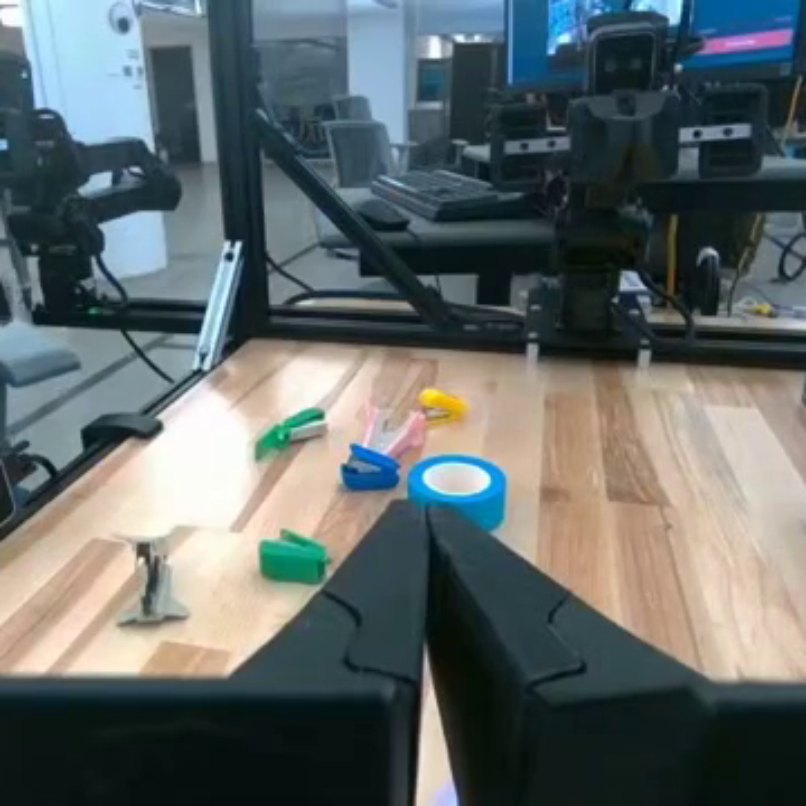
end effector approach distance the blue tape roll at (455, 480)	0.33 metres
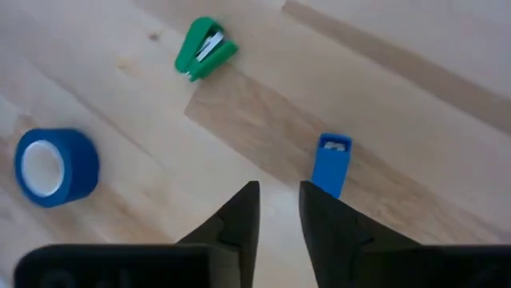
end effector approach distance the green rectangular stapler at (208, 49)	0.08 metres
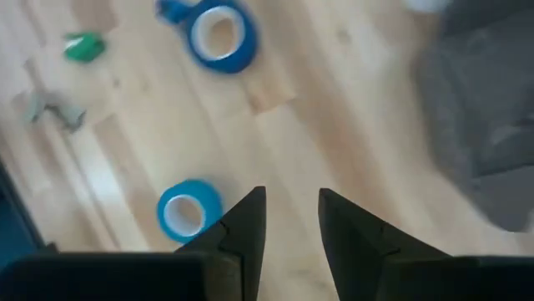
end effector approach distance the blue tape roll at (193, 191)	0.14 metres
